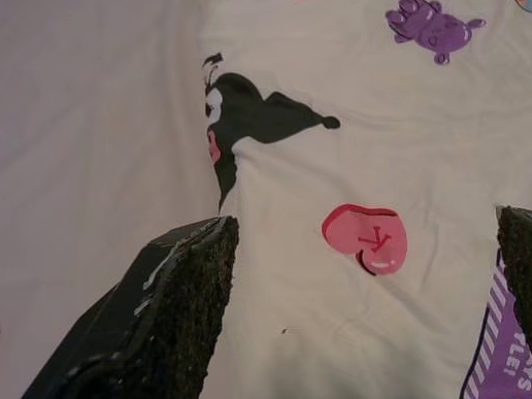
how long the pink heart in real life
Give it in centimeters. No need to be exact. -> 7 cm
Let me know the depth of the pink heart. Give it in centimeters. No need to be exact. -> 35 cm
